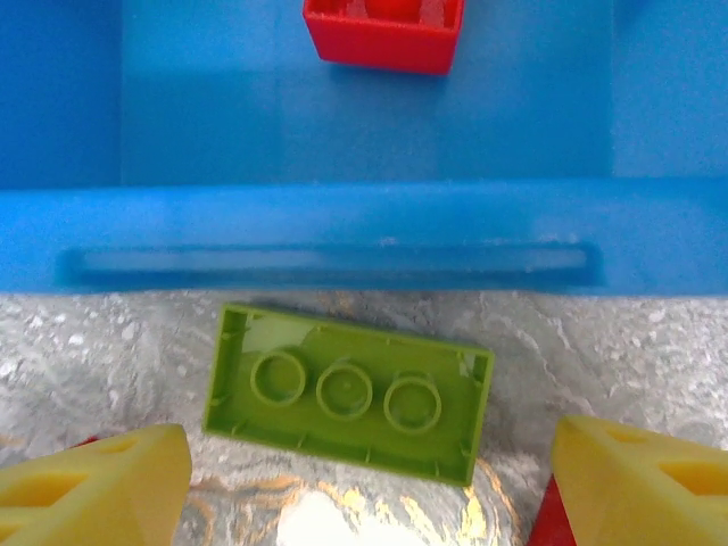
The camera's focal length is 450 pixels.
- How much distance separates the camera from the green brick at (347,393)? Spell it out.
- eleven centimetres
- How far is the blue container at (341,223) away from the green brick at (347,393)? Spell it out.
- six centimetres
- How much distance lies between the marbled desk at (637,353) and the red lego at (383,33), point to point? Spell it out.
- ten centimetres
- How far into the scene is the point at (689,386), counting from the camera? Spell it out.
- eleven centimetres
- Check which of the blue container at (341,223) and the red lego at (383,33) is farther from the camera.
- the red lego
